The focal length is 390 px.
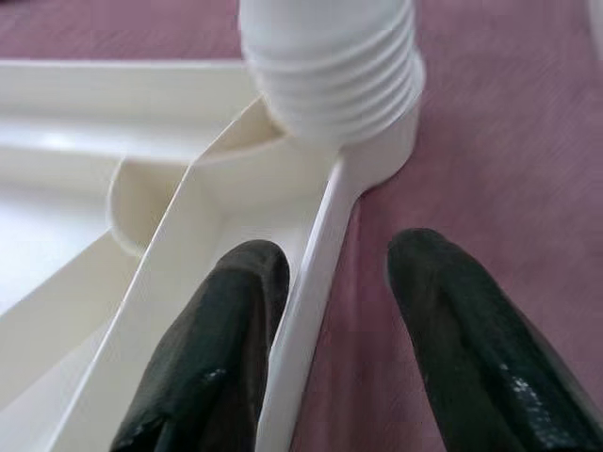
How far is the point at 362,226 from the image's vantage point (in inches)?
7.03

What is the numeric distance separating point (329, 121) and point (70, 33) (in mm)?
359

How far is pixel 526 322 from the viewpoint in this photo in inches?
2.41

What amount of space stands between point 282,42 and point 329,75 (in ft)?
0.059

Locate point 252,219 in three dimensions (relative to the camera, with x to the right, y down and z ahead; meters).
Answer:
(-0.026, -0.003, 0.184)

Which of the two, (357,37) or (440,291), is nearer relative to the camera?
(440,291)

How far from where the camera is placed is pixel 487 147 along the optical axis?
0.187 m

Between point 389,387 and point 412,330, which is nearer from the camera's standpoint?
point 412,330

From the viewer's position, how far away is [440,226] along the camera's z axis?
0.559ft

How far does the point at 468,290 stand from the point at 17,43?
496 mm

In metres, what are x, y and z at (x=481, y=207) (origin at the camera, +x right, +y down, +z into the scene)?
(0.079, -0.009, 0.171)

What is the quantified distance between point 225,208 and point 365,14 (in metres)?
0.108

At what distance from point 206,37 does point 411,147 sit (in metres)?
0.200

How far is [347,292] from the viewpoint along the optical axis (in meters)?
0.163

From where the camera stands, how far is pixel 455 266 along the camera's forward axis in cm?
7.3

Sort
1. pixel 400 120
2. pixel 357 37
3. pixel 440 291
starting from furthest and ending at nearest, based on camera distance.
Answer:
1. pixel 400 120
2. pixel 357 37
3. pixel 440 291

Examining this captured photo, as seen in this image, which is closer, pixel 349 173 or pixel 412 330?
pixel 412 330

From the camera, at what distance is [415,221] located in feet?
0.570

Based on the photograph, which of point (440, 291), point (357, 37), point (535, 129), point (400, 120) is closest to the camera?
point (440, 291)

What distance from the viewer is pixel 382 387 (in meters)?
0.141

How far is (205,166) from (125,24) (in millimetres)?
257

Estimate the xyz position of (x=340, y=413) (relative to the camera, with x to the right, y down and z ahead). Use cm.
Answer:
(1.2, 6.9, 14.0)

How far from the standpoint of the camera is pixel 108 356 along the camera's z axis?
135 mm
